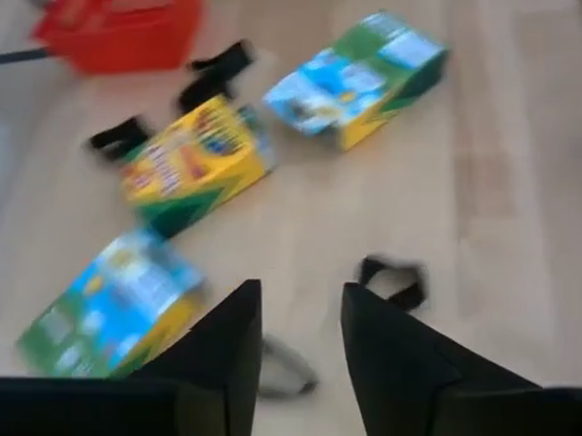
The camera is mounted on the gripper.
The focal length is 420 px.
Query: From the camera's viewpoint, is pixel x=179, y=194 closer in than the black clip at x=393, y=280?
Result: no
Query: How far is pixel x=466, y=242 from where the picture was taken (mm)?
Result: 240 mm
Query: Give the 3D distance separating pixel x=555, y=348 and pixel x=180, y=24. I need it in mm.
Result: 366 mm
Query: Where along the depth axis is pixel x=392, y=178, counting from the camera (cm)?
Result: 27 cm
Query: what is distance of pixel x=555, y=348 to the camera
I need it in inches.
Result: 8 in
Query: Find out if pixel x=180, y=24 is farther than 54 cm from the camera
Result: no
